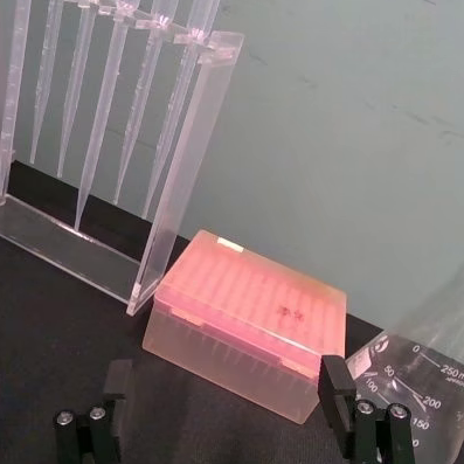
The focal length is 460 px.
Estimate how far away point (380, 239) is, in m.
0.645
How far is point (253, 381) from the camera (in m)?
0.270
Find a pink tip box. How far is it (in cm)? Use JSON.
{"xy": [251, 324], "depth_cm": 25.4}
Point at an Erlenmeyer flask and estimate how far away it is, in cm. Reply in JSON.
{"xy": [428, 364], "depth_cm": 24.4}
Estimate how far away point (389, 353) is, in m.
0.258
